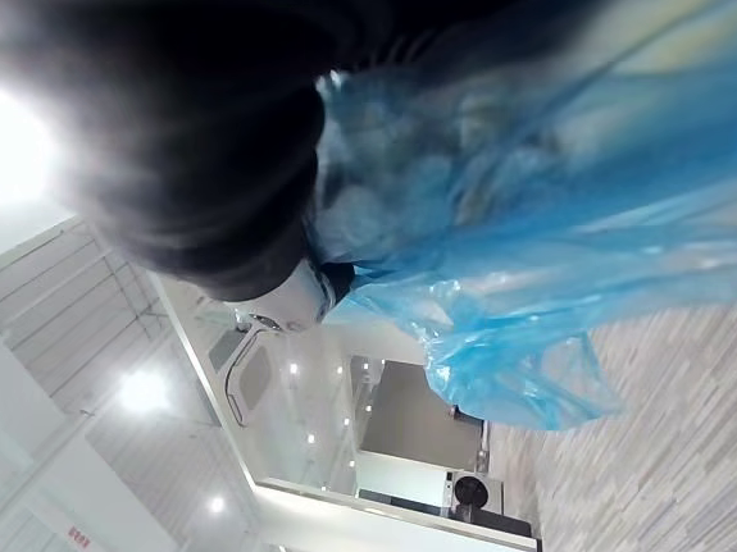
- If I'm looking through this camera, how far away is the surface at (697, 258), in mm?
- 86 mm
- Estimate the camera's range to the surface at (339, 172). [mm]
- 74 mm
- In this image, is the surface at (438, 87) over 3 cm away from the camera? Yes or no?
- yes
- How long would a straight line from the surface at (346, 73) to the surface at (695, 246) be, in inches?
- 3 in
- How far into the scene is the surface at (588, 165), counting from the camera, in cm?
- 7 cm
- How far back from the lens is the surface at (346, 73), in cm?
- 6 cm
